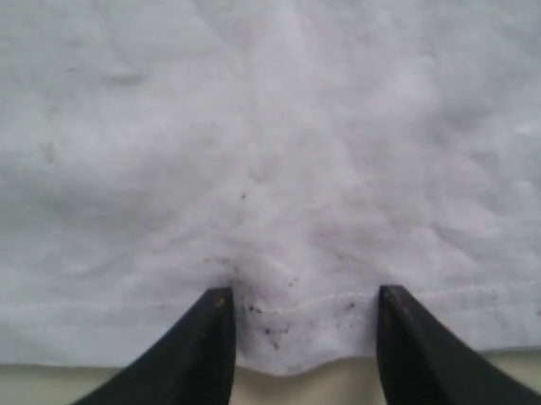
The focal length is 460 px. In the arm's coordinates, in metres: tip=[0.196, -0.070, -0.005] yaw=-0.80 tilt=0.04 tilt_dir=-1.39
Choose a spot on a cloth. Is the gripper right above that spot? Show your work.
Cloth: at (304, 149)
Where the gripper would land: (307, 319)
Offset right in the image: about 0.000 m
Offset up in the image: about 0.043 m
Image right, in the arm's axes = (cos(yaw), sin(yaw)) = (cos(-0.80), sin(-0.80)) = (0.697, -0.717)
Image up, in the arm's axes = (-sin(yaw), cos(yaw)) = (0.717, 0.697)
Move = offset right * image right + offset up * image up = 0.000 * (0.697, -0.717) + 0.043 * (0.717, 0.697) = (0.031, 0.030) m
Target = tip + move = (0.196, -0.070) + (0.031, 0.030) = (0.227, -0.040) m
Distance to move = sqrt(0.031^2 + 0.030^2) = 0.043 m
Lined up (within 0.02 m)? 0.043 >= 0.02, so no
